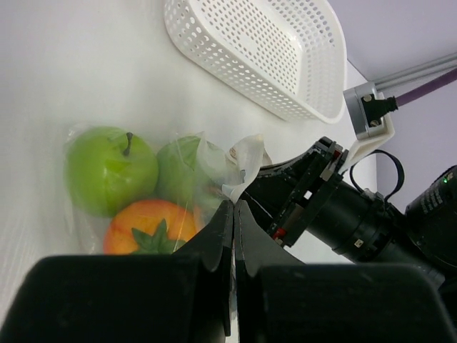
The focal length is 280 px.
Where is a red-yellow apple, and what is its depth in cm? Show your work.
Location: (143, 223)
Endpoints: (109, 227), (197, 225)
Size in pixels = sqrt((197 - 109)^2 + (227 - 225)^2) = 88 px
Actual size: about 7.1 cm
Distance from the camera = focal length * actual size / size in pixels = 280 * 7.1 / 88 = 22.6 cm
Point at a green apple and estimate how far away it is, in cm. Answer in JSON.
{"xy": [111, 168], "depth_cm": 23.0}
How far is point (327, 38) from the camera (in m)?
0.54
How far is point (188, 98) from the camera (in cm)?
37.2
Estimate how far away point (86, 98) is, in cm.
28.6
